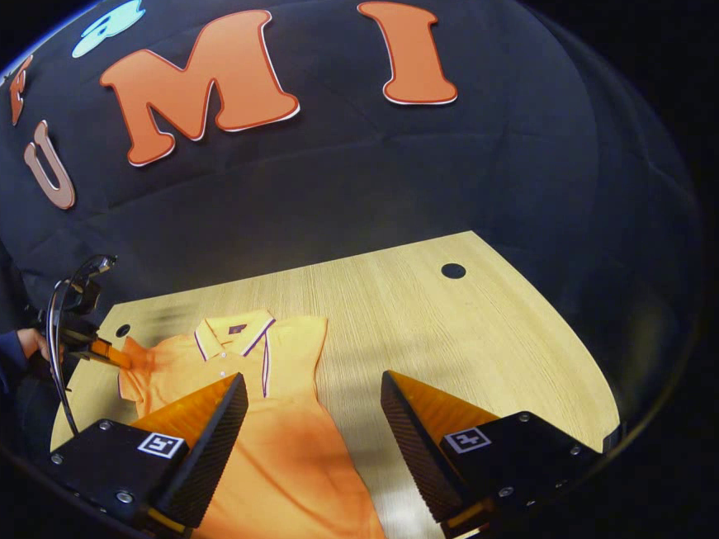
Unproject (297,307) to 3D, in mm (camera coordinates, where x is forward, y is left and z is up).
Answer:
(506, 120, -85)

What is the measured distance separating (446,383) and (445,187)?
1.430 ft

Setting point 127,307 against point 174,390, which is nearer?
point 174,390

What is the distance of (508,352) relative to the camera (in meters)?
0.348

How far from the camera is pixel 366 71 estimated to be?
0.331 metres

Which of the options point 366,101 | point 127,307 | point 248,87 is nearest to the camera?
point 248,87

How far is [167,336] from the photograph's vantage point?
0.448m

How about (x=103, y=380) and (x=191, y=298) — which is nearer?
(x=103, y=380)

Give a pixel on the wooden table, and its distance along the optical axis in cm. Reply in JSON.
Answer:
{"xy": [502, 352], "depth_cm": 35.1}

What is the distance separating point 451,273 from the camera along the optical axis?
53.3cm

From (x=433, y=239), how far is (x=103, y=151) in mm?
792

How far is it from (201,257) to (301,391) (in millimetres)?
415

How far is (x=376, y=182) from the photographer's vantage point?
496 millimetres

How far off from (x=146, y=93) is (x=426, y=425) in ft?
1.950

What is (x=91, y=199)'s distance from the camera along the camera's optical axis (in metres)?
0.329

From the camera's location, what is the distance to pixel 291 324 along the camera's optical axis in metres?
0.453

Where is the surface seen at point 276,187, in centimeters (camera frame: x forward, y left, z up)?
(45.8, 15.1, 17.6)

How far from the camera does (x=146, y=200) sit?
15.38 inches
